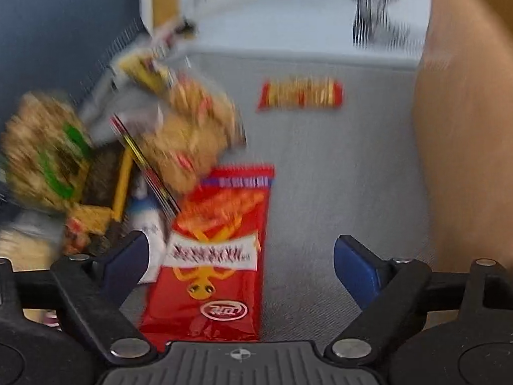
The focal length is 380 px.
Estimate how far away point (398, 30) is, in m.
0.374
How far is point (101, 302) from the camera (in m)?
0.072
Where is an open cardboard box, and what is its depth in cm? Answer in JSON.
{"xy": [511, 135], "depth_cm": 11.1}
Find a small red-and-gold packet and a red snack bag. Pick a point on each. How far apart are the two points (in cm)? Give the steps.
Small red-and-gold packet: pixel (299, 95), depth ≈ 29.9 cm
Red snack bag: pixel (215, 257), depth ≈ 19.4 cm
Difference across the image ≈ 11.8 cm
Depth difference = 29.9 - 19.4 = 10.5 cm
Total distance = sqrt(difference across the image^2 + depth difference^2) = sqrt(11.8^2 + 10.5^2) = 15.8 cm
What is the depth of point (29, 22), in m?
0.246
